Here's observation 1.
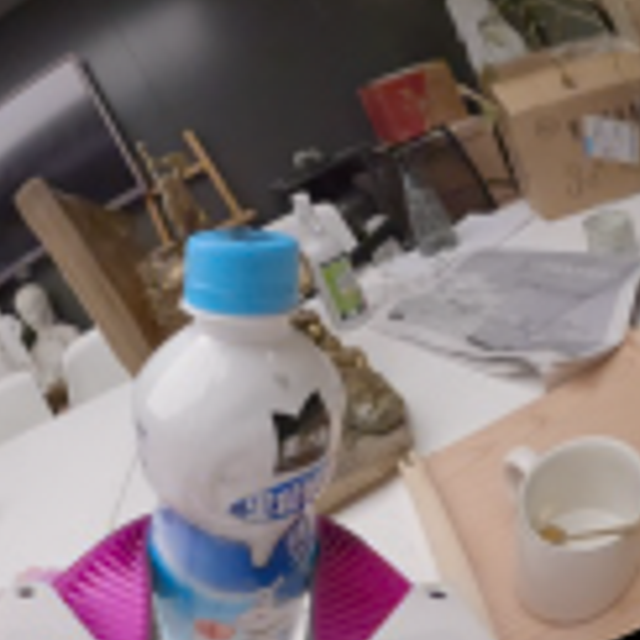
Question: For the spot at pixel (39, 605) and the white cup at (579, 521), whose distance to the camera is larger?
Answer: the white cup at (579, 521)

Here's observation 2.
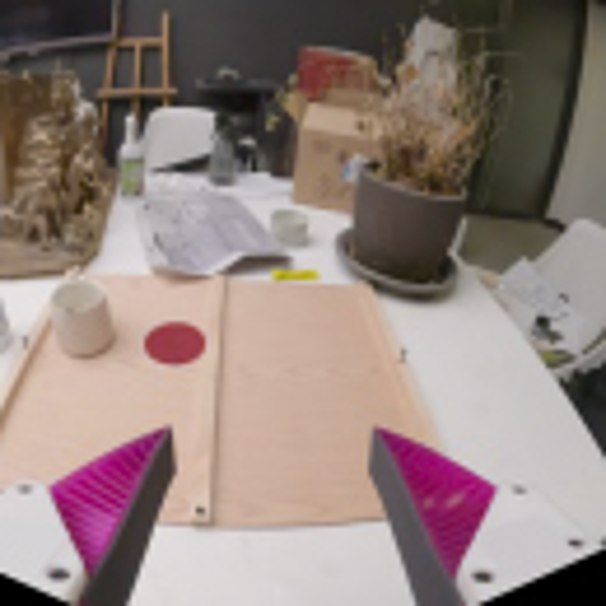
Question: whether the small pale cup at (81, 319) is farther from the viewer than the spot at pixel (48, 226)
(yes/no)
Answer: no

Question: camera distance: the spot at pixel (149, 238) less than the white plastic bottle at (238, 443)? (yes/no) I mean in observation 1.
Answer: no

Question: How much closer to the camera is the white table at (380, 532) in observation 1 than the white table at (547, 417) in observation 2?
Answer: 0.20 m

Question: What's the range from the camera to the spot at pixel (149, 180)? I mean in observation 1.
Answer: about 2.13 m

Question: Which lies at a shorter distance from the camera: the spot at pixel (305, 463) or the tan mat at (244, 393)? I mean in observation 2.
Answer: the spot at pixel (305, 463)

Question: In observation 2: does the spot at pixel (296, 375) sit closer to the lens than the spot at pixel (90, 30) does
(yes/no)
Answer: yes

